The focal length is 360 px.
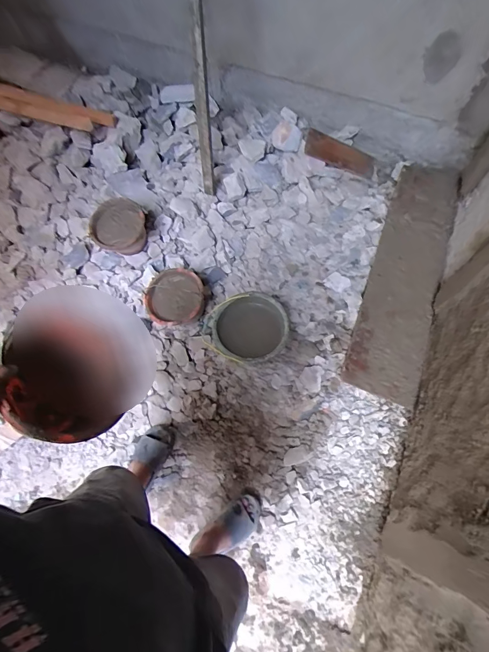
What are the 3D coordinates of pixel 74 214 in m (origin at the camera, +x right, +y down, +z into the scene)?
(-0.906, -0.594, 1.932)

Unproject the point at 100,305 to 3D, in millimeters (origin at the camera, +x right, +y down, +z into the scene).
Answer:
(-697, -100, 1752)

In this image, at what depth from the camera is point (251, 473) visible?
1.390 meters

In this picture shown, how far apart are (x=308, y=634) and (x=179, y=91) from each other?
112.99 inches

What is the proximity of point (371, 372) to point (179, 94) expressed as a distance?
2.137 m

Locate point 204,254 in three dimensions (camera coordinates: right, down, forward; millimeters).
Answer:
(-194, -349, 1761)

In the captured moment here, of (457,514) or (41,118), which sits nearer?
(457,514)

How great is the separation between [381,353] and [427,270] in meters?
0.591

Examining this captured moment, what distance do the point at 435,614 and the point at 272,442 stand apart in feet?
2.329

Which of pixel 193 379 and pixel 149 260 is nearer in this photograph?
pixel 193 379

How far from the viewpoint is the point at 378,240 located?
1882 millimetres

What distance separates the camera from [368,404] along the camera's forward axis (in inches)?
56.66

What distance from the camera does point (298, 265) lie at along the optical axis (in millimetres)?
1765

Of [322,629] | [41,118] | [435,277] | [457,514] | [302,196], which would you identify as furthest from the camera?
[41,118]

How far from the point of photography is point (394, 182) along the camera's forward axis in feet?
6.682

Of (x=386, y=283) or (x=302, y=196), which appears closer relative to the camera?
(x=386, y=283)

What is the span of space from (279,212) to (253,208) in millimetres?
161

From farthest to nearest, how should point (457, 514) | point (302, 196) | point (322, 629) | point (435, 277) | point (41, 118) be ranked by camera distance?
point (41, 118), point (302, 196), point (435, 277), point (322, 629), point (457, 514)

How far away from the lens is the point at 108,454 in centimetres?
143.8

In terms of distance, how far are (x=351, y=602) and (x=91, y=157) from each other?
8.053 feet

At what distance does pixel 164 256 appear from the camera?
1766mm

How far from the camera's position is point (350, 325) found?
62.79 inches

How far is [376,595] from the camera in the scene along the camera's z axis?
112.7cm
